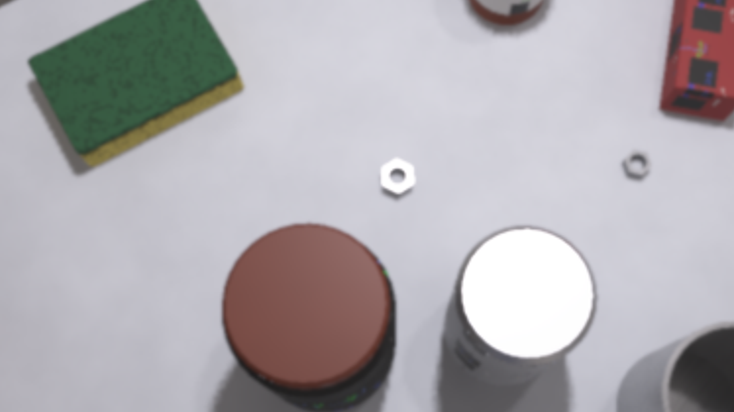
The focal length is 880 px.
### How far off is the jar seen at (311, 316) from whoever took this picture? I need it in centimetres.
41.6cm

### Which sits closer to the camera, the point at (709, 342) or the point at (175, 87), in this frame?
the point at (709, 342)

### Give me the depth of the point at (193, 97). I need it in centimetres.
57.3cm

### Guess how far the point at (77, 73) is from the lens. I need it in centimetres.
57.7cm

